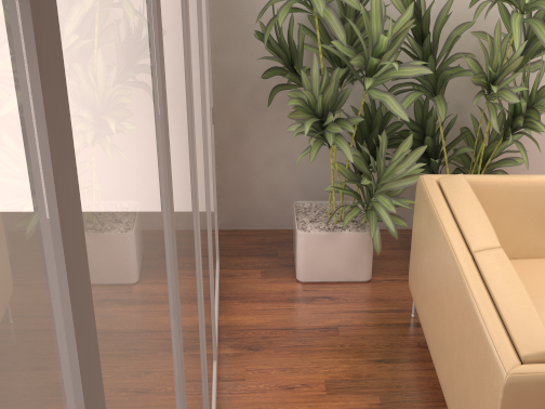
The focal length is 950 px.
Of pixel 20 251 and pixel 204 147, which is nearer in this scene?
pixel 20 251

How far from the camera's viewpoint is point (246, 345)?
473 centimetres

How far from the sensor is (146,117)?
5.03 feet

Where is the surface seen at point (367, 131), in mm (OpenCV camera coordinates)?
(524, -397, 5366)

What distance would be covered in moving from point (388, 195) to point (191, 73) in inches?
100

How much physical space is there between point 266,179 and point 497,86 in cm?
163

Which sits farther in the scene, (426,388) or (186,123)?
(426,388)

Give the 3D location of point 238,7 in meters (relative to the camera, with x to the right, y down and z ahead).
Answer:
(-0.17, -1.04, 5.45)

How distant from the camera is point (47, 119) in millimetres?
716

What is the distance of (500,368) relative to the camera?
10.3ft

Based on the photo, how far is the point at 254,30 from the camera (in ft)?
16.4

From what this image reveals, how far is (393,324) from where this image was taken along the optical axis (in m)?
4.93

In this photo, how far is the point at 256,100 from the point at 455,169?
1200mm

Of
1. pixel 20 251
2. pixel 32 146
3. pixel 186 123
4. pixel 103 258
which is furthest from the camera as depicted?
pixel 186 123

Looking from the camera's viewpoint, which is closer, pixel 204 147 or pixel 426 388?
pixel 204 147

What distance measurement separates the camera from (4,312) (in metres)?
0.59

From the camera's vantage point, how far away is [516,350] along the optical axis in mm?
3226

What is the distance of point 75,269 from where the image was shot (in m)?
0.80

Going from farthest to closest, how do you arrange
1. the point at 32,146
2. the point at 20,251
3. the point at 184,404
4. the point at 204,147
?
the point at 204,147 → the point at 184,404 → the point at 32,146 → the point at 20,251

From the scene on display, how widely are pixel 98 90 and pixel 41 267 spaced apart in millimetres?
366

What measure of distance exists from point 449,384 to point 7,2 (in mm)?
3490

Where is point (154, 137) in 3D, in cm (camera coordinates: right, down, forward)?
(-19, -11, 165)

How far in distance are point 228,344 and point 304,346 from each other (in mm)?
375
